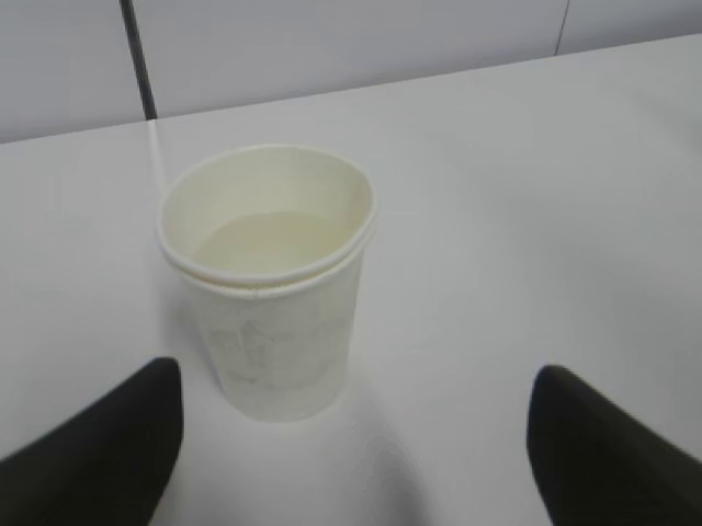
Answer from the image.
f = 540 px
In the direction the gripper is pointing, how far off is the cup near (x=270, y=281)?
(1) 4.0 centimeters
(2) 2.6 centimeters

(2) 2.6 centimeters

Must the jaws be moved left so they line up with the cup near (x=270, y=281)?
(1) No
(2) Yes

(2) Yes

